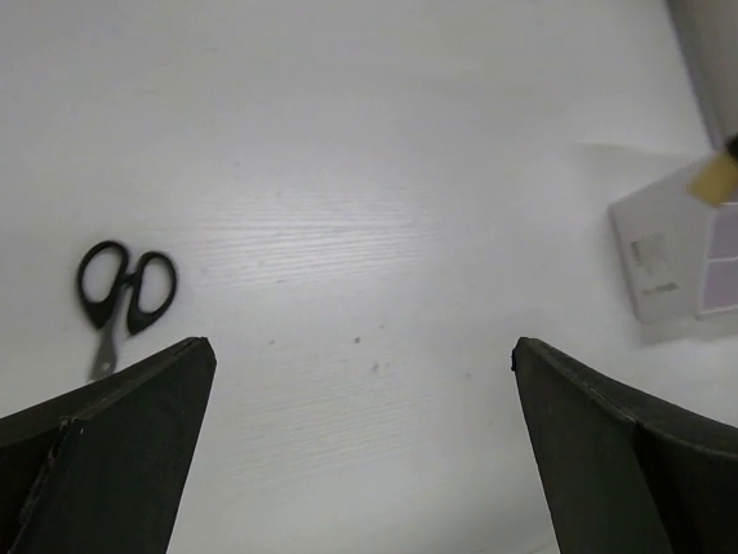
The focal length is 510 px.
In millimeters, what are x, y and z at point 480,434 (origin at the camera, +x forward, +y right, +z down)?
(435, 98, 138)

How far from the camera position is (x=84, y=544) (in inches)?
3.42

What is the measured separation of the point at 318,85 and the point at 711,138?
0.567 metres

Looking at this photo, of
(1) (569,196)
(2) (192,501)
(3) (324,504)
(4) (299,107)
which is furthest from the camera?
(1) (569,196)

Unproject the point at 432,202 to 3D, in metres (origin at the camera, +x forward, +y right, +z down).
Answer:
(0.477, 0.060, -0.070)

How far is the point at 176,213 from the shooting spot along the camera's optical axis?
0.384m

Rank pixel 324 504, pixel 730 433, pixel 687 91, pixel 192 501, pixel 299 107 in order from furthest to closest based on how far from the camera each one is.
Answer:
pixel 687 91 > pixel 299 107 > pixel 324 504 > pixel 192 501 > pixel 730 433

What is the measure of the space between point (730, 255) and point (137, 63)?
0.580 metres

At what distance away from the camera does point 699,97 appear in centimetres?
71.0

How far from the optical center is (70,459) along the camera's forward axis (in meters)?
0.084

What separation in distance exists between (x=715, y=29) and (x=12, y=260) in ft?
2.984

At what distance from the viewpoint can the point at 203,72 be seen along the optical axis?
42.1 centimetres

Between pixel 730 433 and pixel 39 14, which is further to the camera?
pixel 39 14

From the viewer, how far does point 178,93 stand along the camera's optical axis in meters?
0.408

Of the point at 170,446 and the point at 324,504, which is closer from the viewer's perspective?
the point at 170,446

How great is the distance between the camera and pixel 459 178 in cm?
49.6

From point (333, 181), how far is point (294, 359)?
158mm

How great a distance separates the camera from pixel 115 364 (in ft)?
1.124

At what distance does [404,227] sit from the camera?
0.458m

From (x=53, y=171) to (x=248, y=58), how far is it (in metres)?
0.182

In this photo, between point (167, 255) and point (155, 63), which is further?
point (155, 63)

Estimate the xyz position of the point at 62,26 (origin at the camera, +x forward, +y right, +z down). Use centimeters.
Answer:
(38.8, -23.0, -18.8)

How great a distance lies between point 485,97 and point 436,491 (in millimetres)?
394
